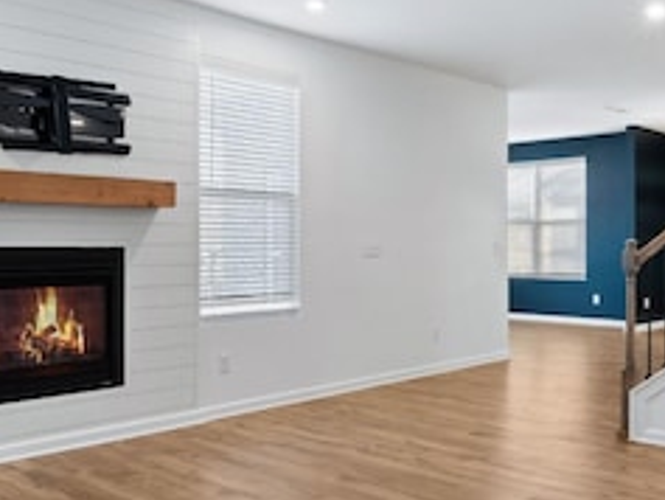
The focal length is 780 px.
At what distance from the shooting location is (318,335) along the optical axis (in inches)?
238

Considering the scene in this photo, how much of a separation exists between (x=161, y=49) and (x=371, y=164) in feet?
6.71

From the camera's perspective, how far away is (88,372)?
4851mm

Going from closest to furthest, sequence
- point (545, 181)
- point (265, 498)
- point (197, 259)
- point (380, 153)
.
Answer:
point (265, 498) < point (197, 259) < point (380, 153) < point (545, 181)

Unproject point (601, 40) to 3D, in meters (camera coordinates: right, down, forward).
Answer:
(2.11, -1.62, 5.88)

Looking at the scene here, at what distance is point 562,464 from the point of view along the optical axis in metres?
4.09

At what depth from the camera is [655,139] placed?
10.6 m

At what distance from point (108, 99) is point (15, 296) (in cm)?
127

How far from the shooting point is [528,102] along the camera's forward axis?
8510mm

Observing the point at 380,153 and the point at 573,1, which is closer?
the point at 573,1

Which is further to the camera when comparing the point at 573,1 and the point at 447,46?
the point at 447,46

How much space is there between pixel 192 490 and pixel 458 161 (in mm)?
4428

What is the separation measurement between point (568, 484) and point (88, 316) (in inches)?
116

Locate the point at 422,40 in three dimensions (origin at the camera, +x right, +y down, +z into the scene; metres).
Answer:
(0.73, -1.63, 6.06)

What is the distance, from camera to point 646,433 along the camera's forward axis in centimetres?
448

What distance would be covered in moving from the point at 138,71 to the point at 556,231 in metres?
7.78

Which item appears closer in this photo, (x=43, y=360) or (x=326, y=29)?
(x=43, y=360)

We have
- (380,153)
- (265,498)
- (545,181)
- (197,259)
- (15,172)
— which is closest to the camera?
(265,498)

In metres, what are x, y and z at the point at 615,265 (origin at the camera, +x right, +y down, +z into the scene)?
(3.96, 0.21, 10.47)

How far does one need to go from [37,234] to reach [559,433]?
333 cm

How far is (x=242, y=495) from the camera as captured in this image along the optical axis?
374cm

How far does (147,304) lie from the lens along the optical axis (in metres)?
5.08

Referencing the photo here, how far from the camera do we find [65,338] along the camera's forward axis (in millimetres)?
4773
